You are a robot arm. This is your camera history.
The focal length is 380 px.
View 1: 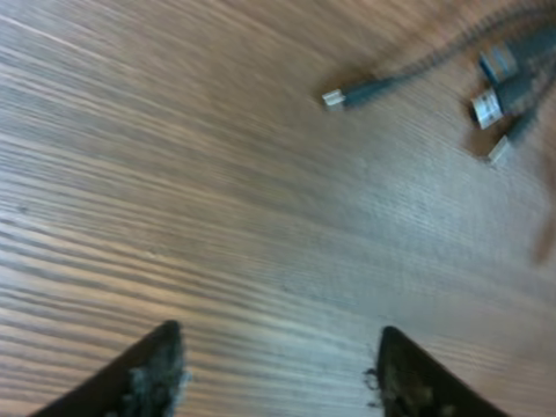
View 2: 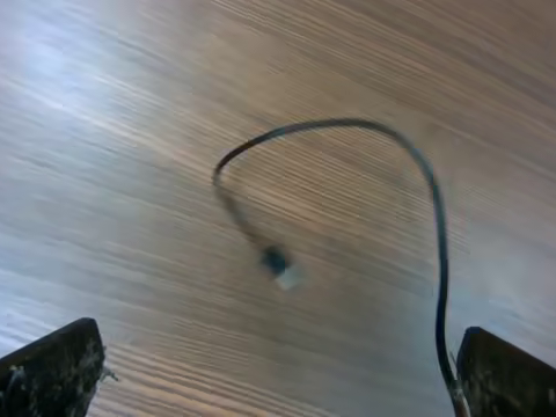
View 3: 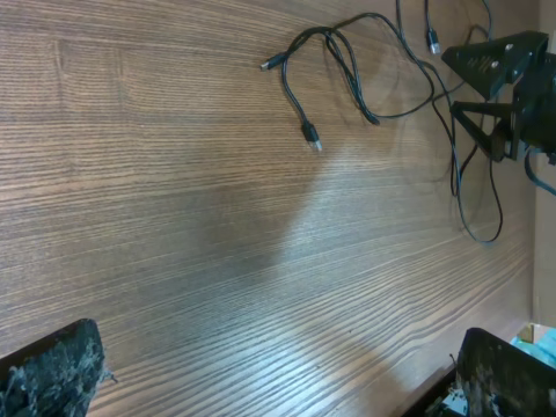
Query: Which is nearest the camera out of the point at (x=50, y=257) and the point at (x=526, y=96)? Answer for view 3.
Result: The nearer one is the point at (x=50, y=257).
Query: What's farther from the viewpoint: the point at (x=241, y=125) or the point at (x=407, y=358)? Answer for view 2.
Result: My answer is the point at (x=407, y=358).
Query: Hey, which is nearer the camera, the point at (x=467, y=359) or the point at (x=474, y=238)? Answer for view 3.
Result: It looks like the point at (x=467, y=359) is nearer.
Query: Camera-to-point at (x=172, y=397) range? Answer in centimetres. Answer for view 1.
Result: Roughly 8.8 cm.
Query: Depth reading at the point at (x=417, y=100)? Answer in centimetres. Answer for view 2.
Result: I'd say 25.5 cm.
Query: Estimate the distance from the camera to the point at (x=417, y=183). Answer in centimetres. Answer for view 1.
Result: Approximately 18.1 cm.
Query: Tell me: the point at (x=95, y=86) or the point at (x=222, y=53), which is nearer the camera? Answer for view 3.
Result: The point at (x=95, y=86) is closest.
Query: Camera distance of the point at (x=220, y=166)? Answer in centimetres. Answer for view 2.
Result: Maybe 24.1 cm.
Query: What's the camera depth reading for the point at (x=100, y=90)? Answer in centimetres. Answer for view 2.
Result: About 22.6 cm from the camera.
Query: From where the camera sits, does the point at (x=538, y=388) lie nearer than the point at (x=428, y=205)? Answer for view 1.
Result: No.
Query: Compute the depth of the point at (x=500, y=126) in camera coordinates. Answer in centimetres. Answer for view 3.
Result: Depth: 37.9 cm.
